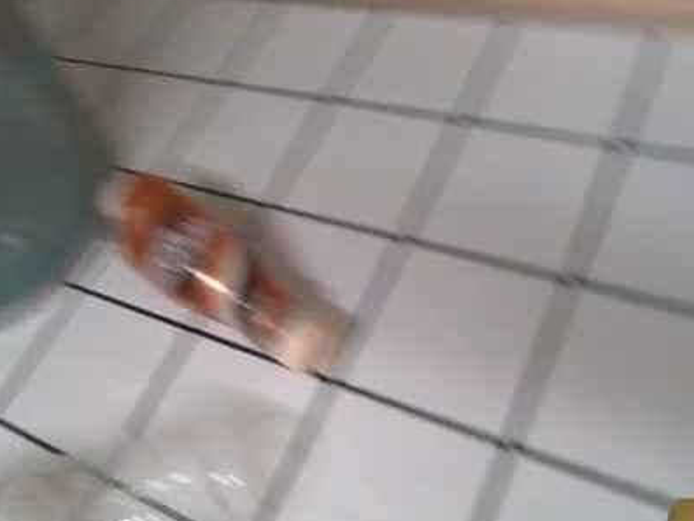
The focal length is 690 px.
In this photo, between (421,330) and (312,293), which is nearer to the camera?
(421,330)

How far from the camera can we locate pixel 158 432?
1.272ft

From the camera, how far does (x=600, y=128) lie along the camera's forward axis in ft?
1.44

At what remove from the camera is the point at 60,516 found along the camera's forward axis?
1.147 feet

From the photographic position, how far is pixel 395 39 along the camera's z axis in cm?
53.1

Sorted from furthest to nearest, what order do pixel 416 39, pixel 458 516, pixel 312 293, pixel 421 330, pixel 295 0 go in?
pixel 295 0, pixel 416 39, pixel 312 293, pixel 421 330, pixel 458 516

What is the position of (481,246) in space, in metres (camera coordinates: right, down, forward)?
(0.078, -0.008, 0.410)

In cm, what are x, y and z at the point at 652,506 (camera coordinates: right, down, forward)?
(13.7, 11.0, 31.3)

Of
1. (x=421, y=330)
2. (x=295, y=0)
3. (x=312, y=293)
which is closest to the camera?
(x=421, y=330)

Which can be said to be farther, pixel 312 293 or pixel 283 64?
pixel 283 64

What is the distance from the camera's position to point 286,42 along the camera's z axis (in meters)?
0.56

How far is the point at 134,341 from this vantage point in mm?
428

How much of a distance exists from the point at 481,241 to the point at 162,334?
20.3 cm

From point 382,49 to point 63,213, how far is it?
260 mm

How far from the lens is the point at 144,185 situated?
1.350 feet

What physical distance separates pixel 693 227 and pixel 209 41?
401 mm

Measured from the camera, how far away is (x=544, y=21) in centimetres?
50.5

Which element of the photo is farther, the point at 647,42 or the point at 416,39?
the point at 416,39

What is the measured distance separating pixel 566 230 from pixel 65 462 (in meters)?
0.32

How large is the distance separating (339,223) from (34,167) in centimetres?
19.2

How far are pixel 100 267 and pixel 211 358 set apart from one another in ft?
0.40

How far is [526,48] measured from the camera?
1.617 feet

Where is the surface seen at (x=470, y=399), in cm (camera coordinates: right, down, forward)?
(6.3, 7.2, 36.0)
